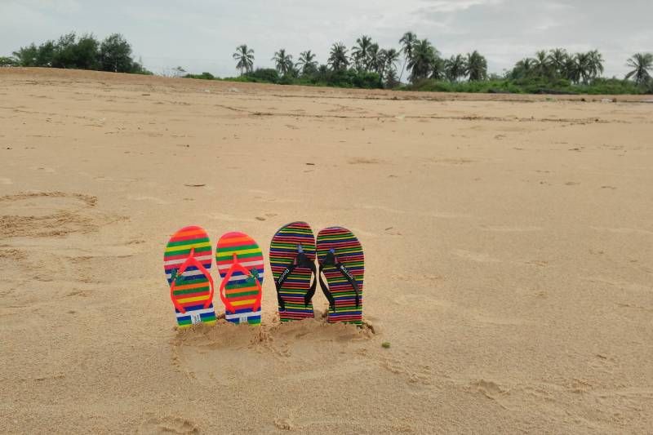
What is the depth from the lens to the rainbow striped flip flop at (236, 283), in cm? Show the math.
Edge pixels: (238, 231), (238, 323)
Real span across the line of sight ~ 33.0 cm
Apparent span = 323 - 231 = 92 px
Focal length ~ 500 px
Depth = focal length * real span / apparent span = 500 * 33.0 / 92 = 179.3 cm
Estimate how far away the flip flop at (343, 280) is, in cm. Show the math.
Edge pixels: (340, 226), (340, 322)
Real span across the line of sight ~ 35.1 cm
Apparent span = 322 - 226 = 96 px
Depth = focal length * real span / apparent span = 500 * 35.1 / 96 = 182.8 cm
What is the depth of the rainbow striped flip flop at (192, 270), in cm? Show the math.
Edge pixels: (186, 226), (191, 325)
Real span across the line of sight ~ 35.3 cm
Apparent span = sqrt((191 - 186)**2 + (325 - 226)**2) = 99 px
Depth = focal length * real span / apparent span = 500 * 35.3 / 99 = 178.3 cm
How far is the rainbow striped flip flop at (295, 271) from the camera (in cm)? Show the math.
Edge pixels: (292, 221), (294, 320)
Real span across the line of sight ~ 36.3 cm
Apparent span = sqrt((294 - 292)**2 + (320 - 221)**2) = 99 px
Depth = focal length * real span / apparent span = 500 * 36.3 / 99 = 183.3 cm
